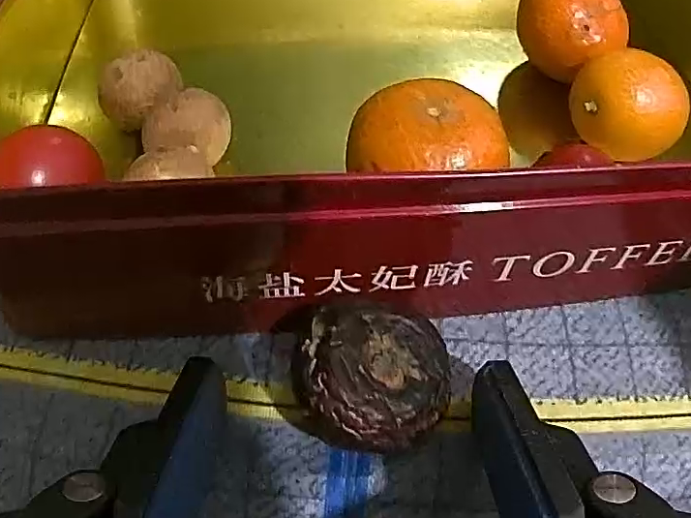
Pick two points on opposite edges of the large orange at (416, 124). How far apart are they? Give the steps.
Real span ≈ 3.6 cm
Edge pixels: (351, 126), (499, 123)
Span in pixels = √((499 - 351)² + (126 - 123)²) = 148 px
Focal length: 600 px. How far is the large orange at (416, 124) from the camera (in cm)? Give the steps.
Depth = focal length × real span / span in pixels = 600 × 3.6 / 148 = 14.6 cm
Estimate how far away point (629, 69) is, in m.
0.155
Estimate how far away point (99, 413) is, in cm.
12.0
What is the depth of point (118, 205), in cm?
9.8
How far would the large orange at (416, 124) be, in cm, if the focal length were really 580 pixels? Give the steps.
Depth = focal length × real span / span in pixels = 580 × 3.6 / 148 = 14.1 cm
